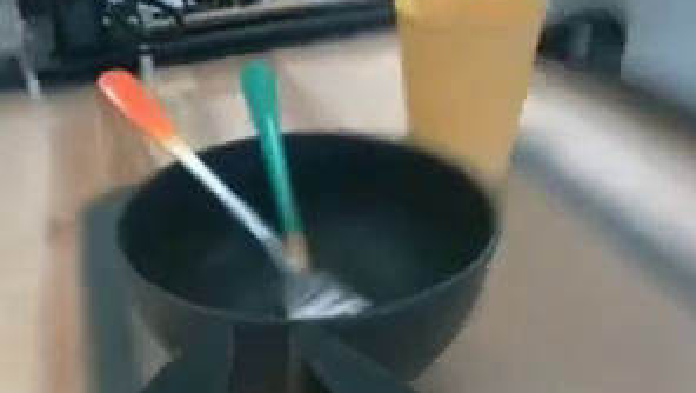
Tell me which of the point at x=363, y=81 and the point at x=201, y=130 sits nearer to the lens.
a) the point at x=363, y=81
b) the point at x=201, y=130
b) the point at x=201, y=130
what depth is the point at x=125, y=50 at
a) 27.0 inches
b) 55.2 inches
a) 27.0 inches
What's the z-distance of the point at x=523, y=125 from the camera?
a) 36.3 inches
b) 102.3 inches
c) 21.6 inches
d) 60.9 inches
c) 21.6 inches
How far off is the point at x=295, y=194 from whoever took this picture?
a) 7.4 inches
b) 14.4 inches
b) 14.4 inches
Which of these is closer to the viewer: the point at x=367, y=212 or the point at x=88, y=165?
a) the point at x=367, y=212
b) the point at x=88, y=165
a) the point at x=367, y=212
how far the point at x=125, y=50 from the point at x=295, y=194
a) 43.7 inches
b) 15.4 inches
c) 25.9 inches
b) 15.4 inches
